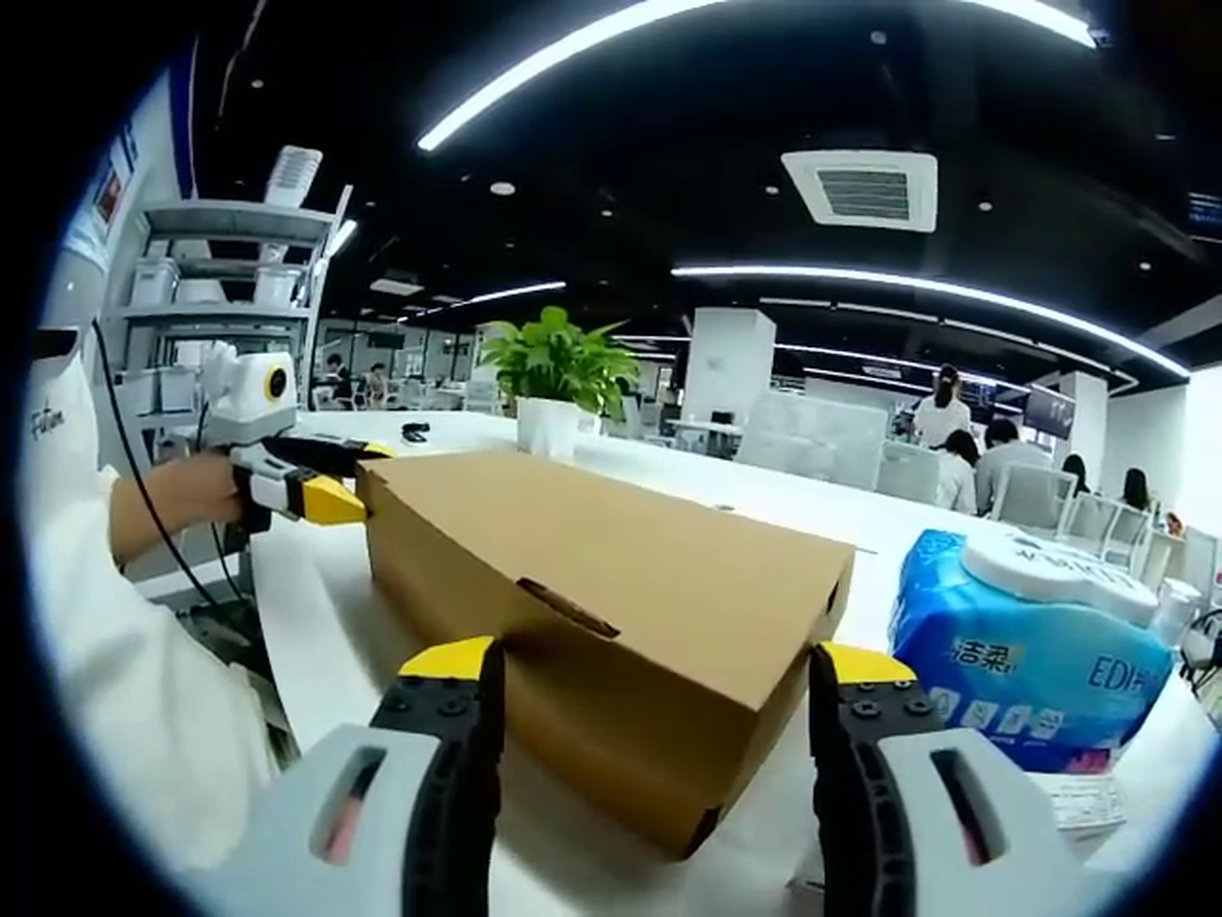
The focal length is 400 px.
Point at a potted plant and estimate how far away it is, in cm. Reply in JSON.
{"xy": [558, 371], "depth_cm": 82.1}
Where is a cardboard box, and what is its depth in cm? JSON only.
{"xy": [655, 616], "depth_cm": 10.7}
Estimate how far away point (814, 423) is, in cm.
118.5
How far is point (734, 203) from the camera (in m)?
2.711
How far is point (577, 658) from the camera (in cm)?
10.1
